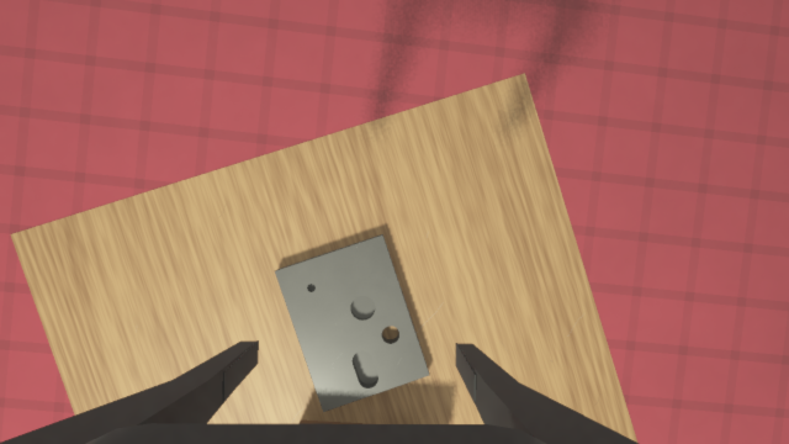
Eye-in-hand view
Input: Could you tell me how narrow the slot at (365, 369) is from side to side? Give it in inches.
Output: 0.6 inches.
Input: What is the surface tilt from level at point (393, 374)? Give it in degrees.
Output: 0 degrees.
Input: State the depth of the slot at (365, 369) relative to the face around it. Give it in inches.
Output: 0.3 inches.
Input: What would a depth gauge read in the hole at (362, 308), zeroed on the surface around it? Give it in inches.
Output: 0.2 inches.
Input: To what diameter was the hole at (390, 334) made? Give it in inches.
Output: 0.5 inches.
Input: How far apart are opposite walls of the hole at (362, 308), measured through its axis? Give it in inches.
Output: 0.7 inches.
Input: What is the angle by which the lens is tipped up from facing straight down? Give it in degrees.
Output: 2 degrees.
